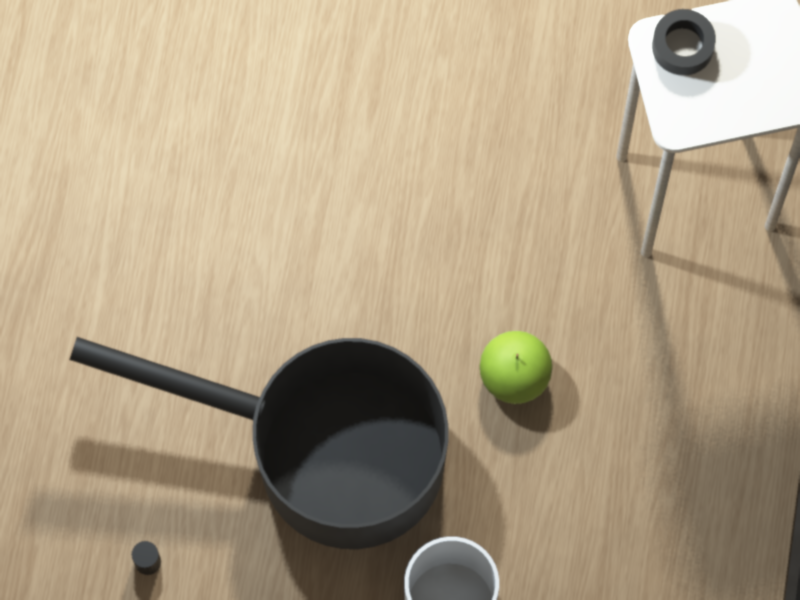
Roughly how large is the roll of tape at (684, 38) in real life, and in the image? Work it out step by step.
True size: about 5.5 cm
Opposite edges: (684, 9), (684, 75)
Size in the image = 75 - 9 = 66 px
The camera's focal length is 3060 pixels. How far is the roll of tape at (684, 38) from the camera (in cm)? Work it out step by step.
Depth = focal length * true size / size in the image = 3060 * 5.5 / 66 = 255.0 cm
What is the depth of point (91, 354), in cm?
263.6
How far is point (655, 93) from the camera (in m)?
2.517
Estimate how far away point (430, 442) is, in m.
2.733
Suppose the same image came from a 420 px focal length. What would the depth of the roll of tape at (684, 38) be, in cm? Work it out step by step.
Depth = focal length * true size / size in the image = 420 * 5.5 / 66 = 35.0 cm
